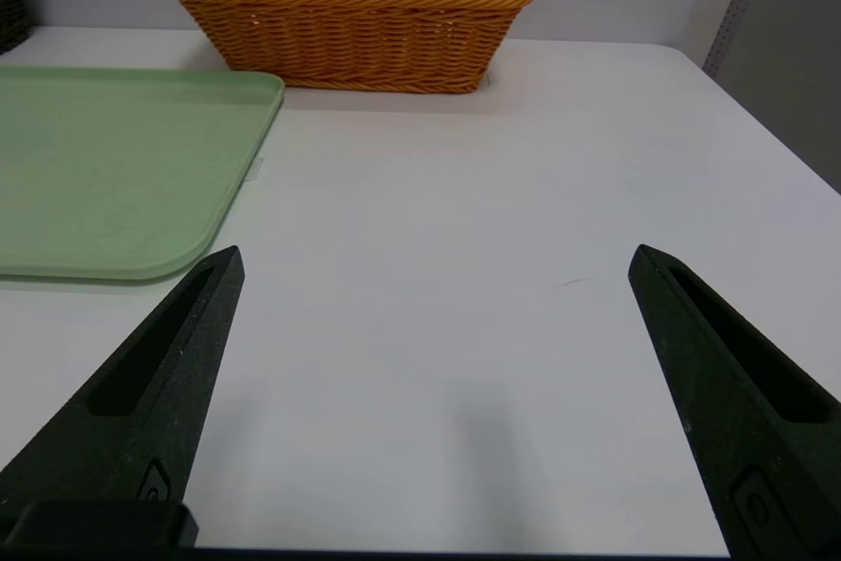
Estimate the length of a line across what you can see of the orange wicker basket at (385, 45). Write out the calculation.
Real span ≈ 24.0 cm
Edge pixels: (215, 46), (497, 46)
Span in the image = 497 − 215 = 282 px
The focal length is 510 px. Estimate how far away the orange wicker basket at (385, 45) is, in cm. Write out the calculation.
Depth = focal length × real span / span in the image = 510 × 24.0 / 282 = 43.4 cm
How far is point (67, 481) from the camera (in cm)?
6.2
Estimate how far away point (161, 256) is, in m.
0.278
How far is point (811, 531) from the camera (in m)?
0.061
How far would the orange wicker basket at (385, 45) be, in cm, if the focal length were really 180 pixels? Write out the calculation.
Depth = focal length × real span / span in the image = 180 × 24.0 / 282 = 15.3 cm
